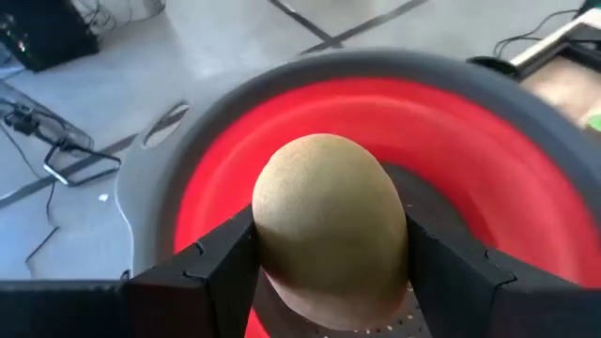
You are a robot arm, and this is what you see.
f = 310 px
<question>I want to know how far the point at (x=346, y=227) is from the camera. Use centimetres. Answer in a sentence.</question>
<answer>The point at (x=346, y=227) sits 8.4 centimetres from the camera.</answer>
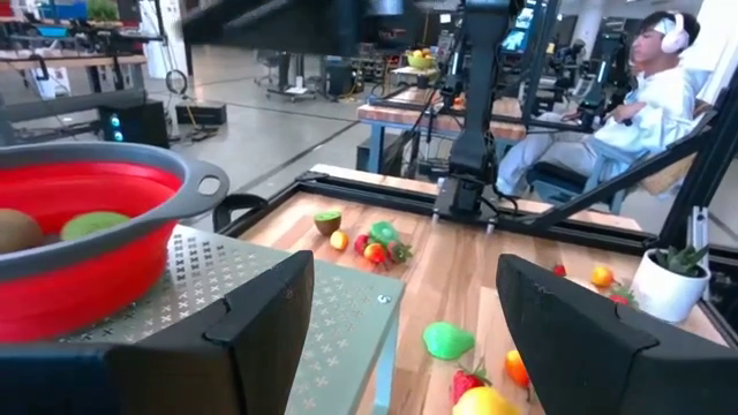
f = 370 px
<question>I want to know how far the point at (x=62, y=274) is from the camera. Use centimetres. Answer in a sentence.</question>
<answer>The point at (x=62, y=274) sits 19.1 centimetres from the camera.</answer>
